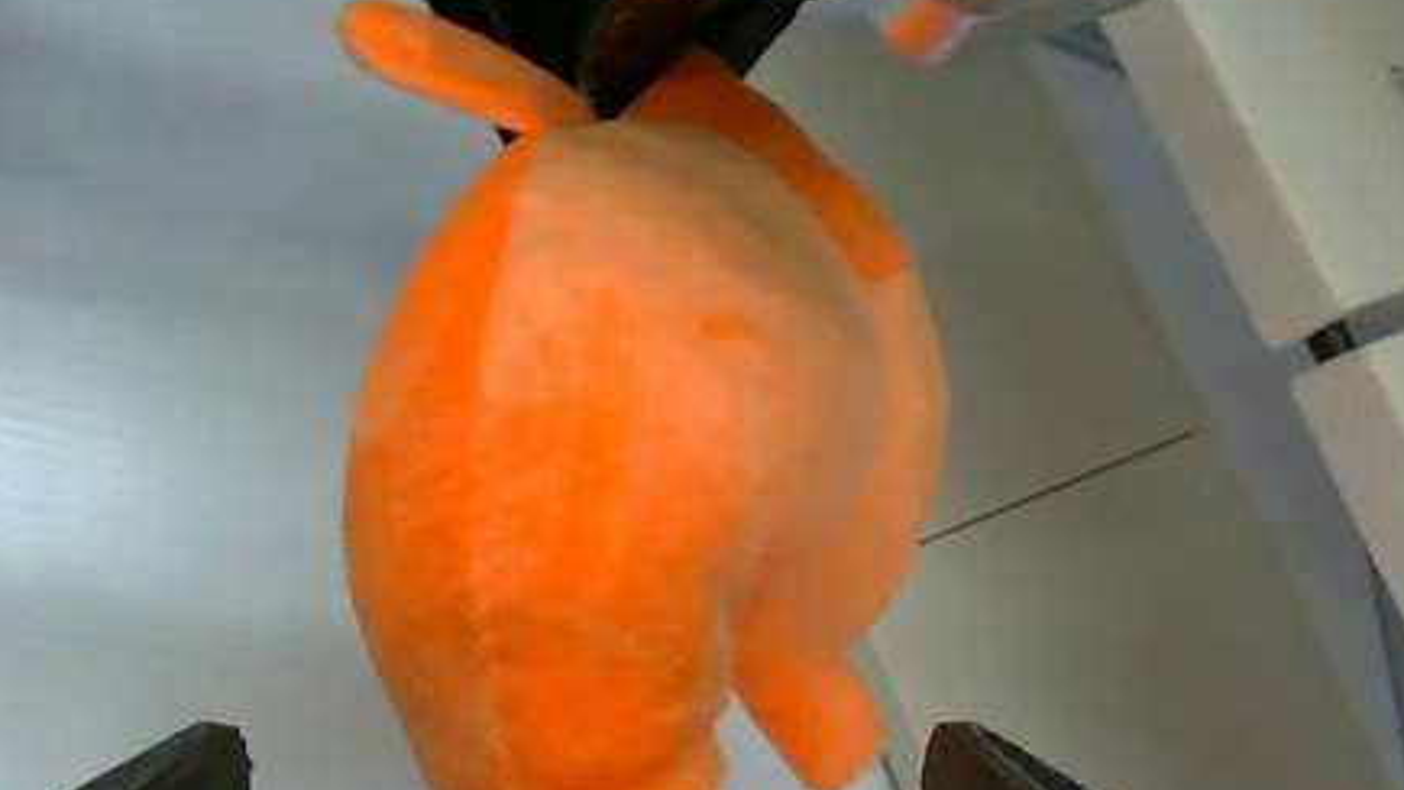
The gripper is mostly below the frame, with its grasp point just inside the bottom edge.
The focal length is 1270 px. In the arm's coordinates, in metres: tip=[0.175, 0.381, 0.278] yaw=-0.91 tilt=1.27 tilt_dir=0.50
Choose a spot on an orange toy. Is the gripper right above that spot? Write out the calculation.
Orange toy: pixel (648, 445)
Spot straight below the gripper: (582, 755)
Offset right in the picture ≈ -0.006 m, ignoring height (the point only appears right of the landing spot because of the viewpoint)
Offset up in the picture ≈ 0.027 m
Picture right, in the arm's axes = (cos(yaw), sin(yaw)) = (cos(-0.91), sin(-0.91)) = (0.614, -0.790)
Picture up, in the arm's axes = (-sin(yaw), cos(yaw)) = (0.790, 0.614)
Move = offset right * picture right + offset up * picture up = -0.006 * (0.614, -0.790) + 0.027 * (0.790, 0.614) = (0.018, 0.021) m
Target = tip + move = (0.175, 0.381) + (0.018, 0.021) = (0.193, 0.402) m
Length of the move = sqrt(0.018^2 + 0.021^2) = 0.028 m
Lined up (within 0.02 m)? 0.028 >= 0.02, so no
